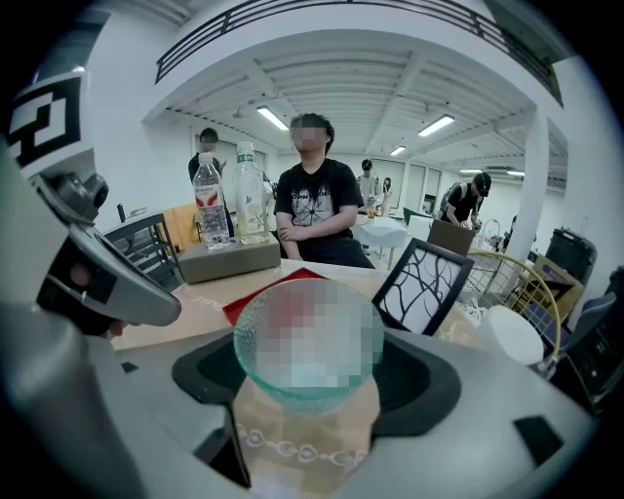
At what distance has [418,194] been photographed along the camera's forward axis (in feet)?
16.361

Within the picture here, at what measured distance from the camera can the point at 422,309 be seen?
6.89 inches

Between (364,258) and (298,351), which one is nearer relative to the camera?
(298,351)

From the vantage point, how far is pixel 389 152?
4.457 m

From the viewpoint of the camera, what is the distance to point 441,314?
0.154 metres

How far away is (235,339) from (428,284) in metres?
0.247

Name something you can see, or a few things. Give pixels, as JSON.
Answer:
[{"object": "glass cup", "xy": [307, 336]}]

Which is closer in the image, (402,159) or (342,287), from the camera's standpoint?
(342,287)

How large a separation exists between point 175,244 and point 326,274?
3149 millimetres

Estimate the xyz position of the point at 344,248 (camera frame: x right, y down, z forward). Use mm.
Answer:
(158, -24, 691)

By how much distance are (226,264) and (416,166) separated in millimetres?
7115

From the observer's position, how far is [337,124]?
9.843 feet

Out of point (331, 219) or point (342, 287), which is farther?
point (331, 219)

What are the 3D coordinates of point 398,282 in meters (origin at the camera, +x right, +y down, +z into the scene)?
(0.143, 0.048, 0.220)

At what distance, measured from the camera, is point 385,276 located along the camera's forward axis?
1.093ft

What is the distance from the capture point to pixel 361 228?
1.647 metres

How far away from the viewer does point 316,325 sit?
96mm
